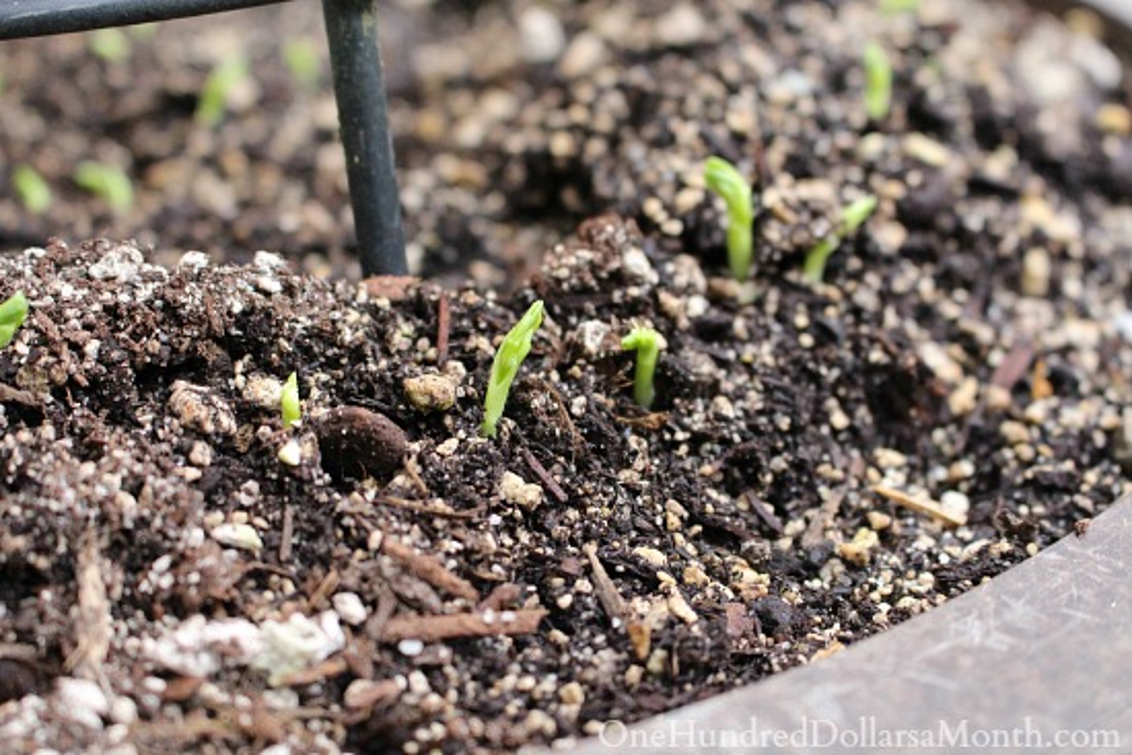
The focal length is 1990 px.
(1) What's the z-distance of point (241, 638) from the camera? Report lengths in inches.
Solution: about 12.9 inches
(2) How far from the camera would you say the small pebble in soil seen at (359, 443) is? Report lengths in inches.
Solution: about 14.0 inches
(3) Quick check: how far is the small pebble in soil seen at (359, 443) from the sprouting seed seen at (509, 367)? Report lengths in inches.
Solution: about 1.2 inches
